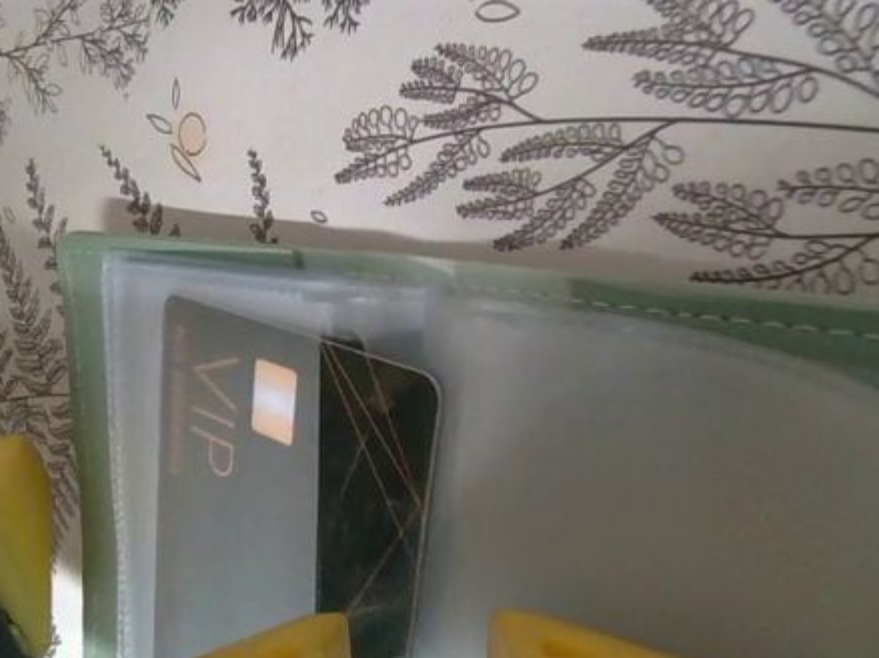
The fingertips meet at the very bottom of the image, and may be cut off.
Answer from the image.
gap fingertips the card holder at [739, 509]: 40 millimetres
